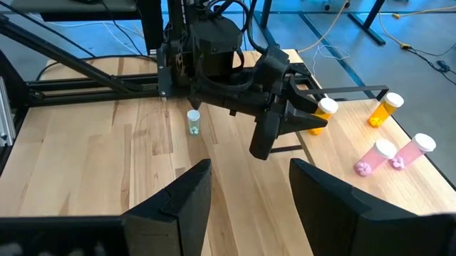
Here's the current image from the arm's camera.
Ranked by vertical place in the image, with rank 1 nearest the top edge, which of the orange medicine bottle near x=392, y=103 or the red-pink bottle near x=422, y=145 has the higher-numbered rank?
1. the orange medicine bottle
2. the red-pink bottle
2
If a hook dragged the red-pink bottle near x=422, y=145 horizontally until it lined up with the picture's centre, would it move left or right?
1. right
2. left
2
